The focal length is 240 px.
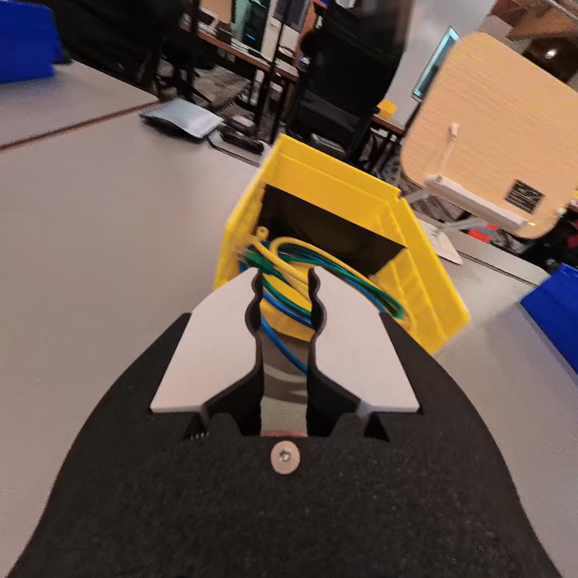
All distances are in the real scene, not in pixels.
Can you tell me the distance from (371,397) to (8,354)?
0.749 ft

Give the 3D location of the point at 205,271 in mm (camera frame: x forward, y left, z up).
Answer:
(271, 93, 20)

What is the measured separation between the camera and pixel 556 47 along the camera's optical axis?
4866mm

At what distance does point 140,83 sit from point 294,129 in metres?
1.038

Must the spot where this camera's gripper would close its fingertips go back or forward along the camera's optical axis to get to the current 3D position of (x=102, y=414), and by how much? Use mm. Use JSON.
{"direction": "back", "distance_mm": 83}

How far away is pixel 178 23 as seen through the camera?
824 mm

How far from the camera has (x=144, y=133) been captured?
43.2cm

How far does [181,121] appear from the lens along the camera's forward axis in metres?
0.479

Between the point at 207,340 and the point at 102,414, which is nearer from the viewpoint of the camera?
the point at 102,414

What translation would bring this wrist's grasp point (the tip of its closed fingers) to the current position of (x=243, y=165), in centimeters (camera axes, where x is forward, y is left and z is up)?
(35.3, 9.1, 24.3)

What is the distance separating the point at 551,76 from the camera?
1.336ft

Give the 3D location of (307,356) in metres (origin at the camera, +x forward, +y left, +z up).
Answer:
(0.245, -0.019, -0.068)

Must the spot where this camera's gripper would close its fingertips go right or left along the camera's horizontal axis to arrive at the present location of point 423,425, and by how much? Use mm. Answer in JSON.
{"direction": "right", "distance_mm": 34}

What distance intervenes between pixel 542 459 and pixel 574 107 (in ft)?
1.869

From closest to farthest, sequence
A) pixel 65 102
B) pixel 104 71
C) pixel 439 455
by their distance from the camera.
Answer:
pixel 439 455, pixel 65 102, pixel 104 71

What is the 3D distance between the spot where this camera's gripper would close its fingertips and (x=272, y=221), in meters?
0.186

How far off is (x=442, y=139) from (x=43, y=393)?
600mm

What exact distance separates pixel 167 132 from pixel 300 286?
0.471m

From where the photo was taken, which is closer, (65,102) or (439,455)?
(439,455)

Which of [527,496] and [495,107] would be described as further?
[495,107]

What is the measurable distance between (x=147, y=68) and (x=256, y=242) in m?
1.185

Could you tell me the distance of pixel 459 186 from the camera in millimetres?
429

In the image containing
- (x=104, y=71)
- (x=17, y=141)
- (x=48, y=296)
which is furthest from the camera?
(x=104, y=71)

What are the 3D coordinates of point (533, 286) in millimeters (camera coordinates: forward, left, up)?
(676, -682, 6)

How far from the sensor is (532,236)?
1.571 ft

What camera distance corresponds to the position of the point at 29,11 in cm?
39.2

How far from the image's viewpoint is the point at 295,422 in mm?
198
